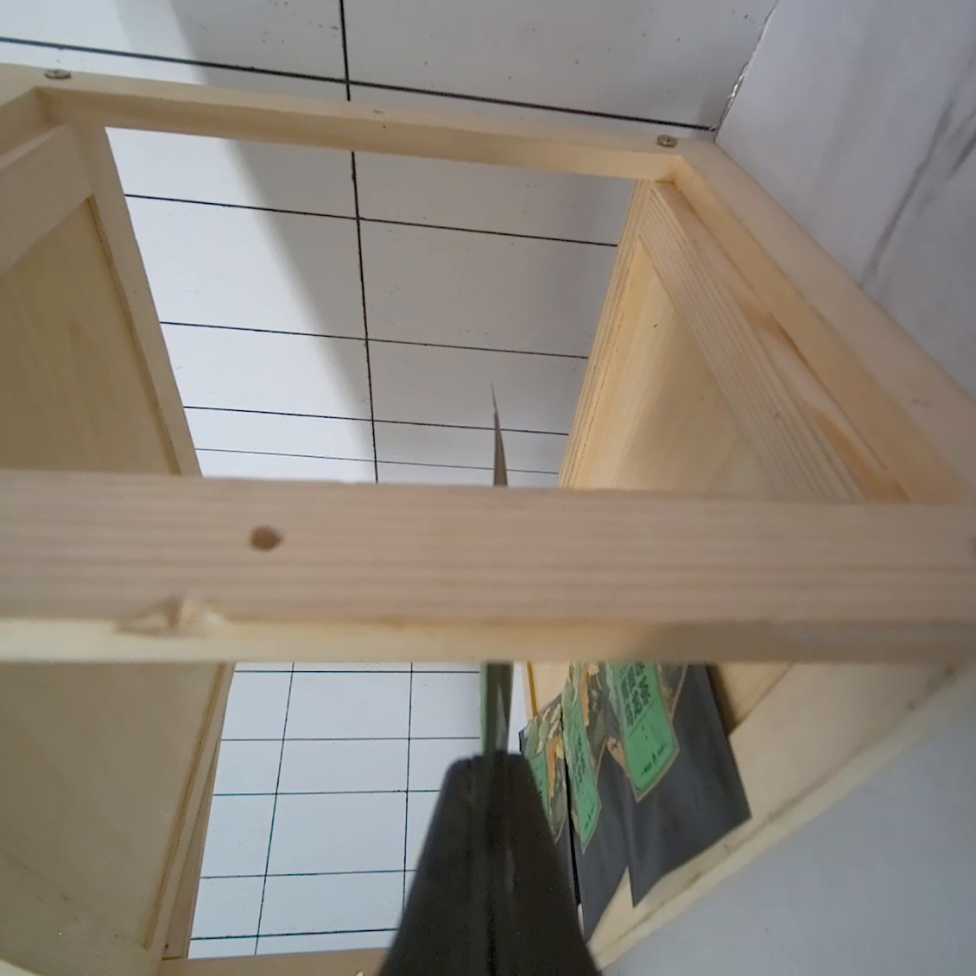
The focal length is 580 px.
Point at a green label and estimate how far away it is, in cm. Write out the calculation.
Location: (582, 769)
Edge pixels: (567, 682), (591, 837)
Apparent span = sqrt((591 - 567)^2 + (837 - 682)^2) = 157 px
Actual span: about 6.6 cm
Distance from the camera = focal length * actual span / apparent span = 580 * 6.6 / 157 = 24.4 cm
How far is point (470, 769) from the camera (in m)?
0.089
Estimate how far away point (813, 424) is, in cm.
11.5
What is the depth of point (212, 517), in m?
0.072
